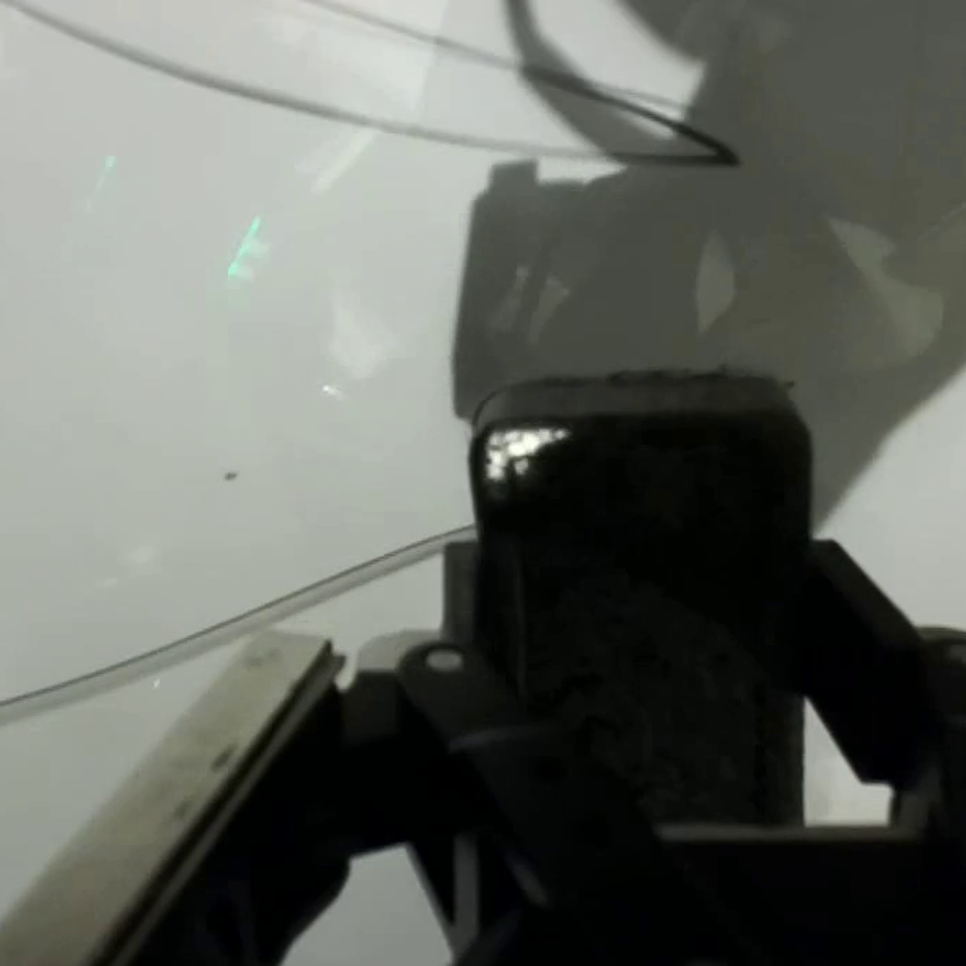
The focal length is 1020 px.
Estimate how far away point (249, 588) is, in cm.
28.3
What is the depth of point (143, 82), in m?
0.255
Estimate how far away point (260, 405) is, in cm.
27.2
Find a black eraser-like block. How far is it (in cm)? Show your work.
Position in the image: (641, 485)
Endpoints: (476, 598), (795, 598)
Apparent span = 795 − 476 = 319 px
Real span ≈ 4.7 cm
Distance from the camera = focal length × real span ÷ apparent span = 1020 × 4.7 ÷ 319 = 15.0 cm
